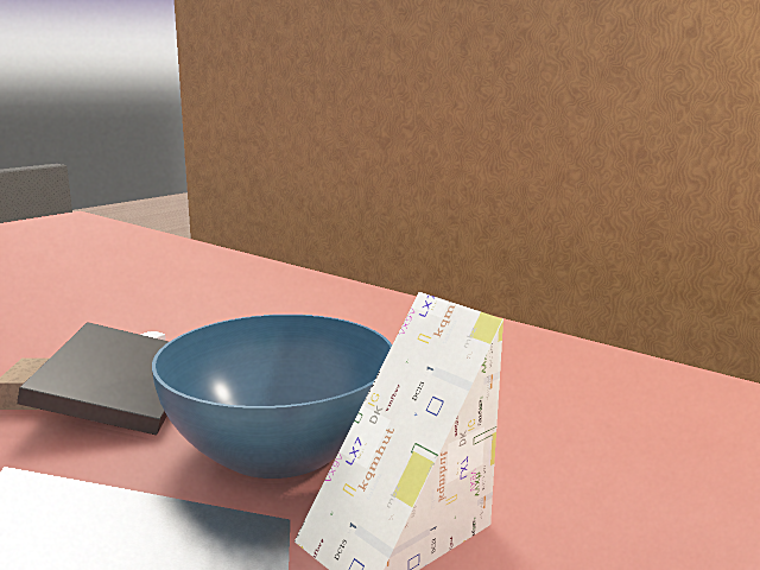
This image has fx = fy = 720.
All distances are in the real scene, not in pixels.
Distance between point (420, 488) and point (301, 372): 18.6 cm
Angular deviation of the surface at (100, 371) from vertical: 75 degrees
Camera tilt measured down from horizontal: 17 degrees
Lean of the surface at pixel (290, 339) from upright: 15 degrees
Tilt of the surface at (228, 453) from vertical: 30 degrees
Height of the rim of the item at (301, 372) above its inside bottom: 5.5 cm
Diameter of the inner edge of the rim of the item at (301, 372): 13.8 cm
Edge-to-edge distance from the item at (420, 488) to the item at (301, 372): 1.1 cm
